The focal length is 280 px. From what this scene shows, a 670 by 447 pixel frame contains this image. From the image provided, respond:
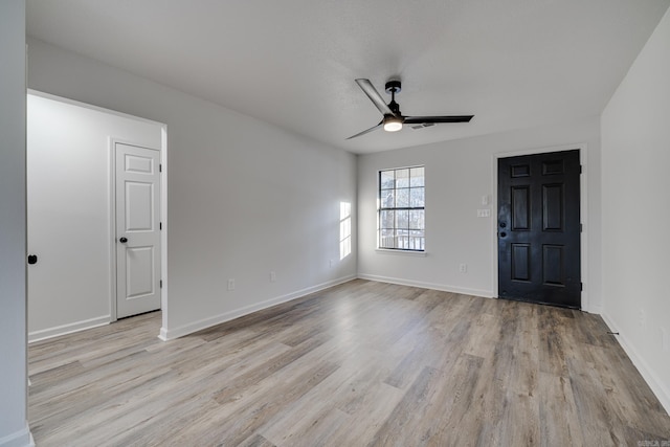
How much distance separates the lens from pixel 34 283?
2781mm

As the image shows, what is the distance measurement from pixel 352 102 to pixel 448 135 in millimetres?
1977

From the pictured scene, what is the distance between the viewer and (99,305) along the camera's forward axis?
3186mm

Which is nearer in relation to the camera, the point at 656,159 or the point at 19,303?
the point at 19,303

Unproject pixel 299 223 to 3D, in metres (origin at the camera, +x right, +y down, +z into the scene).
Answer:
(-0.53, 0.00, 4.30)

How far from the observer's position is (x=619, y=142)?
2.75 meters

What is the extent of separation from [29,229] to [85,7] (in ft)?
7.35

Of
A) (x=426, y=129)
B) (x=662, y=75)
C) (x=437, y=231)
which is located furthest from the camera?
(x=437, y=231)

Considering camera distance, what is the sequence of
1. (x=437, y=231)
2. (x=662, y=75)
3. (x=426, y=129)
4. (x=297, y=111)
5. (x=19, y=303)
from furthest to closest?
(x=437, y=231) → (x=426, y=129) → (x=297, y=111) → (x=662, y=75) → (x=19, y=303)

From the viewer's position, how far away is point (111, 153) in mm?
3264

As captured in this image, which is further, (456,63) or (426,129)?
(426,129)

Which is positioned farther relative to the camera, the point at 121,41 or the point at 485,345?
the point at 485,345

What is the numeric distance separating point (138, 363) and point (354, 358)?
1.77m

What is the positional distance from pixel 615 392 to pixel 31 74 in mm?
4608

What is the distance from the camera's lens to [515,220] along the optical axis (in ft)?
13.3

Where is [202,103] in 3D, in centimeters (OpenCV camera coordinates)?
(-142, -129, 304)

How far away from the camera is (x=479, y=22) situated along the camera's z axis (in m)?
1.82

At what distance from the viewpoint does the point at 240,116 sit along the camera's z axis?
3418 mm

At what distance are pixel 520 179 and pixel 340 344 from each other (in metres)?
3.42

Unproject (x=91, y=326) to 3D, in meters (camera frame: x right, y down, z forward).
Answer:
(-2.66, 1.12, 3.10)

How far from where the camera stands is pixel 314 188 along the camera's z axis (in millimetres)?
4555

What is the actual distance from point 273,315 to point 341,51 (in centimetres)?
288

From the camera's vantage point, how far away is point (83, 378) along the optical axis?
210cm
